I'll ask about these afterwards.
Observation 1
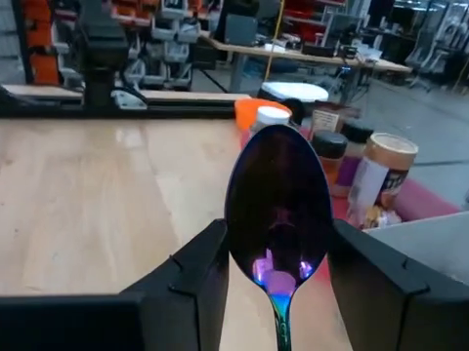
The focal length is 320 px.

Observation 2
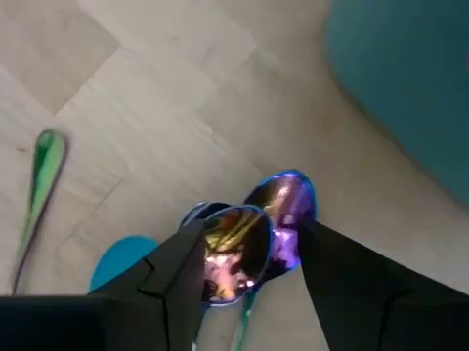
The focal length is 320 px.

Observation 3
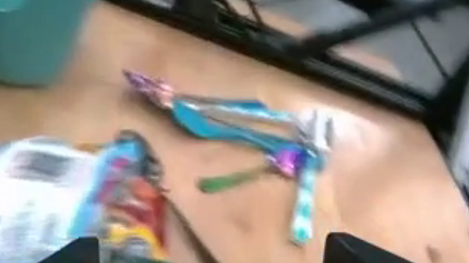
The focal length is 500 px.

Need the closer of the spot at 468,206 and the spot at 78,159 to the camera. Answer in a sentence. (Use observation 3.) That's the spot at 78,159.
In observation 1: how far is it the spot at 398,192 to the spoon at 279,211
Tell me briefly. About 36cm, straight-line.
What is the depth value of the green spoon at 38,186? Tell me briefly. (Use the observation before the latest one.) Around 15cm.
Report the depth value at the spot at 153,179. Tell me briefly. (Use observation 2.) About 15cm from the camera.
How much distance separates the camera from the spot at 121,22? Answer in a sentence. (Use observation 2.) The spot at 121,22 sits about 15cm away.
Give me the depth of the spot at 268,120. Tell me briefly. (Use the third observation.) About 55cm from the camera.
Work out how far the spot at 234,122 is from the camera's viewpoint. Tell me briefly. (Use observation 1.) About 68cm.
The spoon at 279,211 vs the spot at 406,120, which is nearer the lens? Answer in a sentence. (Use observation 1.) It looks like the spoon at 279,211 is nearer.
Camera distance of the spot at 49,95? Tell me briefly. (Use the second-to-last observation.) Close to 15cm.
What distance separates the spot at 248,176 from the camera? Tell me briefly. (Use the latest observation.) Approximately 46cm.
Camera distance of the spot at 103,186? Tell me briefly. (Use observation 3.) 25cm, roughly.
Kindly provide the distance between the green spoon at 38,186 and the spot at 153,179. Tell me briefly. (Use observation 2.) Around 6cm, point to point.
